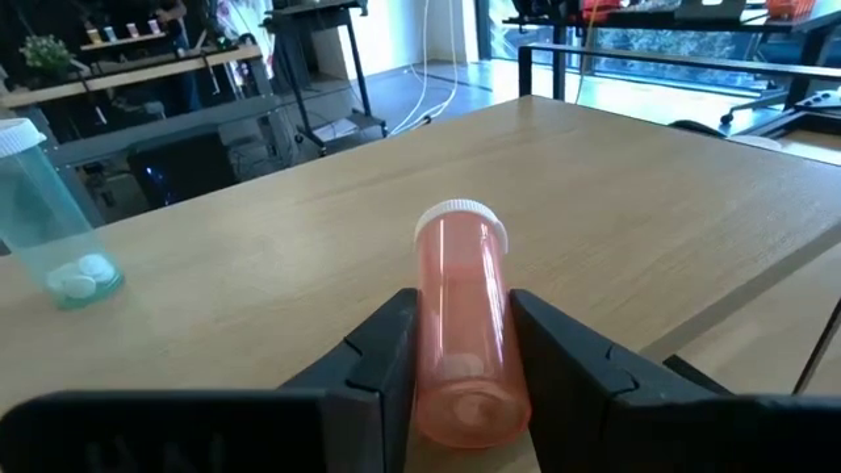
If the box drawn around the pale green bottle at column 54, row 216 is expanded until it covers the reddish bottle at column 457, row 263 too, which vertical edge of the box stays where it was, the left or right one? left
If the image were flipped so that left becomes right, which side of the pale green bottle at column 54, row 216 would the reddish bottle at column 457, row 263 be on, left or right? left
